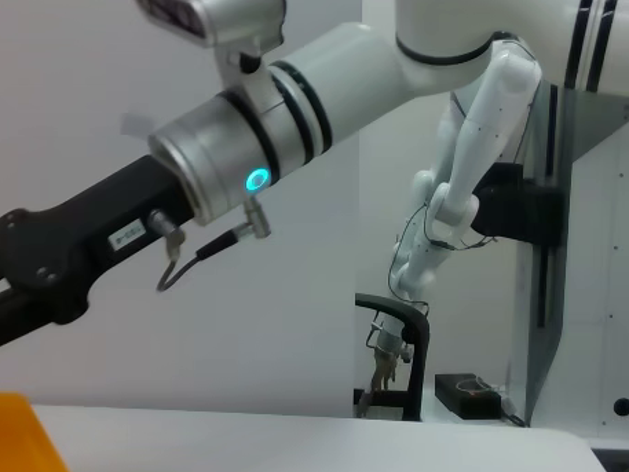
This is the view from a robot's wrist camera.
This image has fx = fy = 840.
Question: depth from camera for the spot at pixel (x=626, y=398)
Report lengths in cm.
Answer: 205 centimetres

Question: What's the range from the camera to the spot at pixel (x=397, y=190) in cm?
Answer: 260 centimetres

Question: Estimate depth: the spot at pixel (x=479, y=453). Report lengths in cm.
Answer: 69 centimetres

